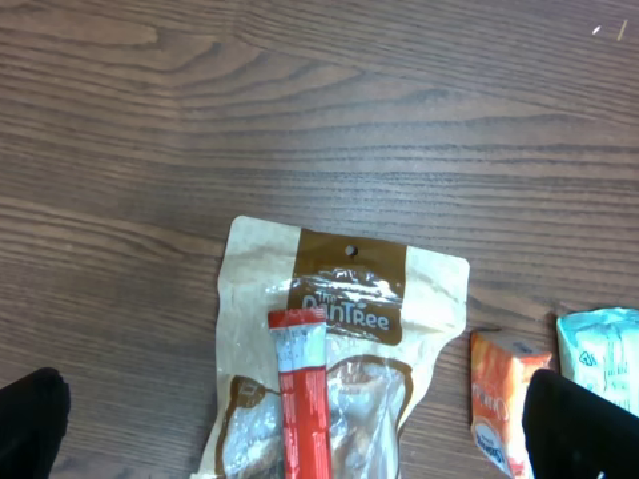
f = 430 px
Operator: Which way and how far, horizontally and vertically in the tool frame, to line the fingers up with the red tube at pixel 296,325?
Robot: 0.3 cm to the right / 8.0 cm down
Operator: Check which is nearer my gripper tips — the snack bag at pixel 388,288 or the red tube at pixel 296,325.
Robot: the red tube
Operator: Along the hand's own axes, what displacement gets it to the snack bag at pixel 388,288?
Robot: 6.0 cm to the right / 7.0 cm down / 15.5 cm forward
